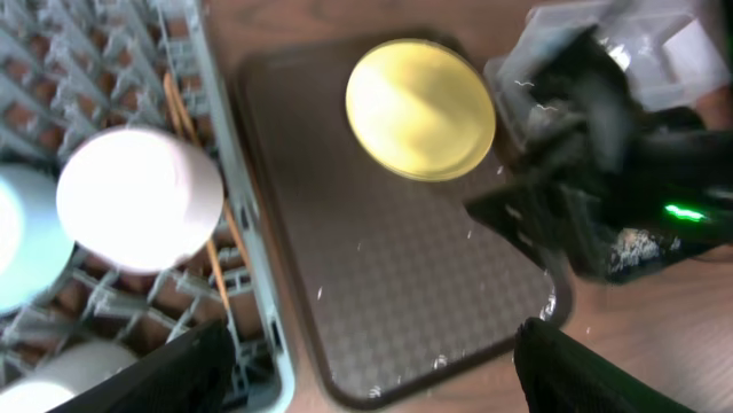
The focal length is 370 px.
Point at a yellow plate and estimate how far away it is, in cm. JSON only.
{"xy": [420, 115], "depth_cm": 45.9}
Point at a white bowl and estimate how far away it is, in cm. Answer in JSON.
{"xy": [141, 187], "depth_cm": 27.3}
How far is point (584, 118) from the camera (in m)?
0.212
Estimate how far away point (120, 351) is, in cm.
30.1
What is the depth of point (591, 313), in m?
0.431
